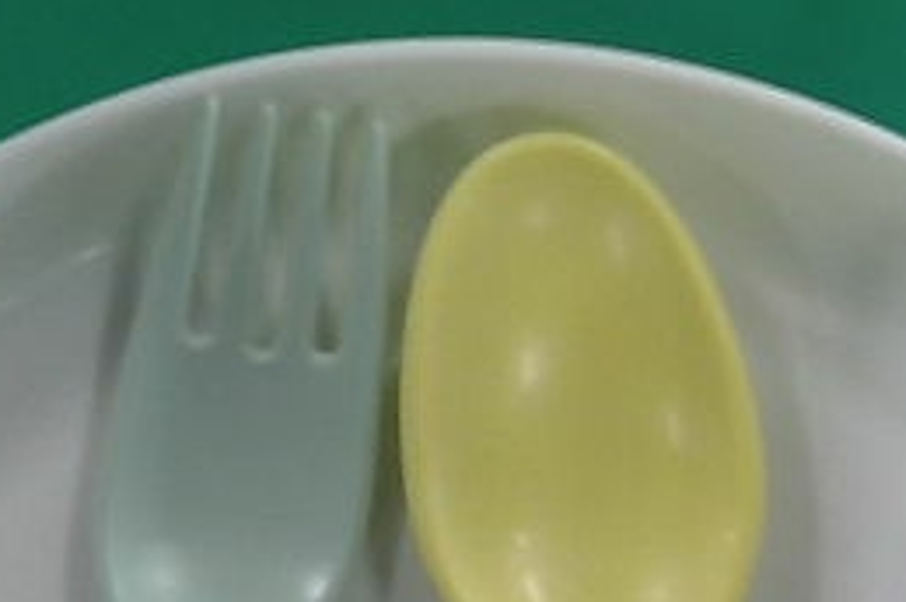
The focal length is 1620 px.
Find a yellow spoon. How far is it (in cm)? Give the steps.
Location: (578, 404)
Edge pixels: (418, 539), (757, 539)
Size in the image = 757 - 418 = 339 px
Physical size ≈ 3.2 cm
Distance from the camera = focal length × physical size / size in the image = 1620 × 3.2 / 339 = 15.3 cm
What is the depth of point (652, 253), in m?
0.153
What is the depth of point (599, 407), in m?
0.152
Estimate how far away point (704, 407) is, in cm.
15.3
